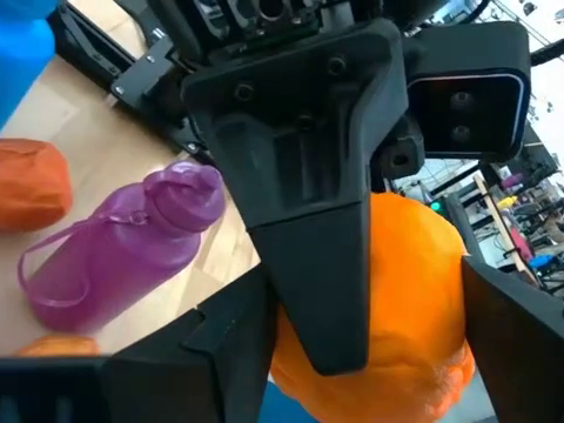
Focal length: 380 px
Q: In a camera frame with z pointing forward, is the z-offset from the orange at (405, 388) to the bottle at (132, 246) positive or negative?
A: positive
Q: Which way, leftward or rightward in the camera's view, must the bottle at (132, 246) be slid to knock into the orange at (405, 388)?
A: rightward
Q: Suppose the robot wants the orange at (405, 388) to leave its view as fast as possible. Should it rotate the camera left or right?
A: left
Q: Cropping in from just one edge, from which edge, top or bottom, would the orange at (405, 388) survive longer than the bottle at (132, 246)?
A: top
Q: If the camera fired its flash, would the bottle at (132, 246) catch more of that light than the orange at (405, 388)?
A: no
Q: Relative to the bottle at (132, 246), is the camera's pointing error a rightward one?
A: yes
